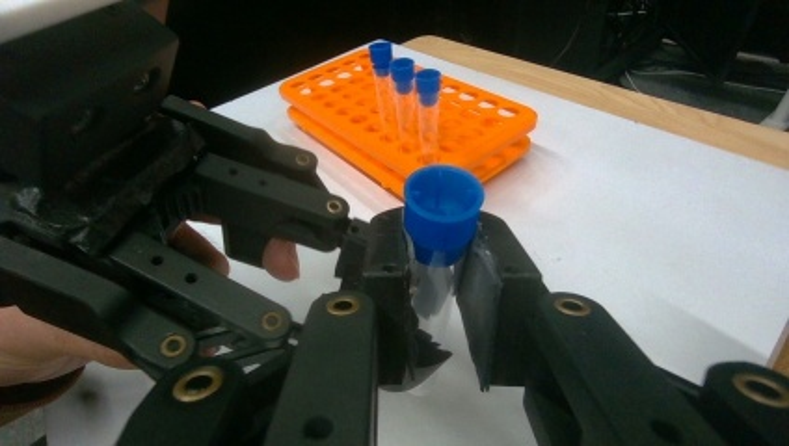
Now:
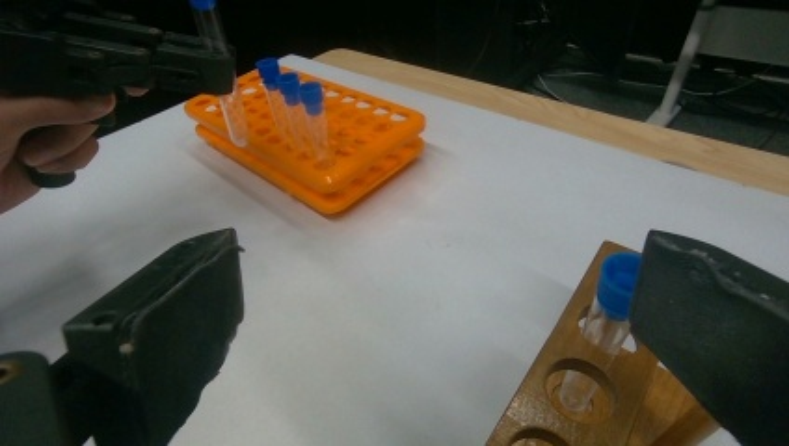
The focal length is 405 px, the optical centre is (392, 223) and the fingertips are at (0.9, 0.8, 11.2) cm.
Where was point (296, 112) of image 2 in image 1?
[407, 101]
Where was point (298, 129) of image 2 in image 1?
[405, 119]
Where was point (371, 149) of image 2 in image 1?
[477, 146]
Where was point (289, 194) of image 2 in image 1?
[383, 187]
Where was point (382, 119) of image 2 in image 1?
[488, 114]
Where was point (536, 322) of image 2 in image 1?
[677, 364]
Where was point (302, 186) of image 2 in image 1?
[399, 180]
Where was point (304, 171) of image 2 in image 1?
[403, 164]
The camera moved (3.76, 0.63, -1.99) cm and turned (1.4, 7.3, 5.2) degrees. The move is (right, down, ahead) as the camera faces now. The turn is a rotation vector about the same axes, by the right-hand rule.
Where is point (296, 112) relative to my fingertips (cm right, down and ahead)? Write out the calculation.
Match in image 1: (407, 101)
Lens distortion: small
With the camera's turn undone = (407, 101) rotated by (-1.4, -7.3, -5.2) degrees = (345, 113)
Disparity in x = 345 - 296 = 49 px
Pixels from centre = 345 - 392 = -47 px
Depth = (focal length * move right - pixels from centre * move ahead) / disparity = (405 * 3.76 - (-47) * (-1.99)) / 49 = (1522.8 - 93.53) / 49 = 1429.27 / 49 = 29.2 cm
Right of the camera = (x - centre x) * depth / focal length = (296 - 392) * 29.2 / 405 = -6.9 cm
Down from the camera = (y - centre y) * depth / focal length = (112 - 223) * 29.2 / 405 = -8.0 cm
From the fingertips = (right, down, depth) - fingertips = (-6.9, -8.0, 29.2) - (0.9, 0.8, 11.2) = (-7.8, -8.8, 18.0) cm
Between the fingers? no
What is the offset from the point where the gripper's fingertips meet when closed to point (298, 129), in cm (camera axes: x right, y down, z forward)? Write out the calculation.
Match in image 1: (405, 119)
Lens distortion: small
With the camera's turn undone = (405, 119) rotated by (-1.4, -7.3, -5.2) degrees = (344, 131)
Disparity in x = 344 - 298 = 46 px
Pixels from centre = 344 - 392 = -48 px
Depth = (focal length * move right - pixels from centre * move ahead) / disparity = (405 * 3.76 - (-48) * (-1.99)) / 46 = (1522.8 - 95.52) / 46 = 1427.28 / 46 = 31.0 cm
Right of the camera = (x - centre x) * depth / focal length = (298 - 392) * 31.0 / 405 = -7.2 cm
Down from the camera = (y - centre y) * depth / focal length = (129 - 223) * 31.0 / 405 = -7.2 cm
From the fingertips = (right, down, depth) - fingertips = (-7.2, -7.2, 31.0) - (0.9, 0.8, 11.2) = (-8.1, -8.0, 19.8) cm
Between the fingers? no
